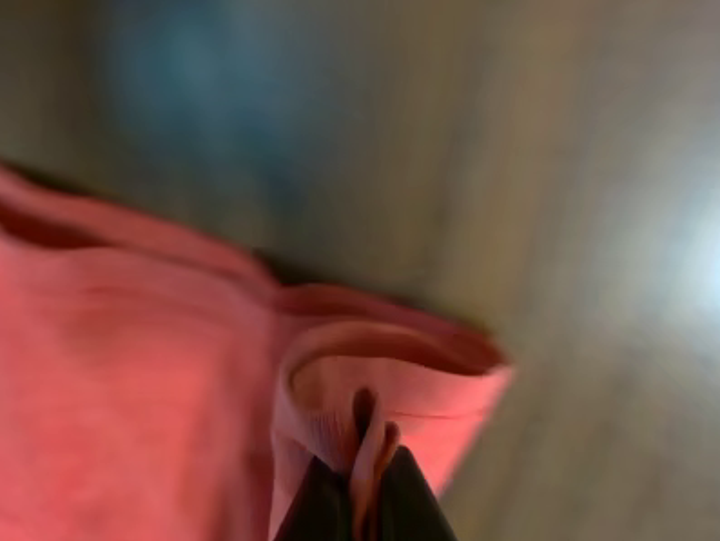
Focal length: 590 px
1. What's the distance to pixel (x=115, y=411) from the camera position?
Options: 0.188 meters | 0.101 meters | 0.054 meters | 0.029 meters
0.188 meters
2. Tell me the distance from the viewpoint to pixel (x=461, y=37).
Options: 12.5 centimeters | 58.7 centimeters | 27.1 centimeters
12.5 centimeters
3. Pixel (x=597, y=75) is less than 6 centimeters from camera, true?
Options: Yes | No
No
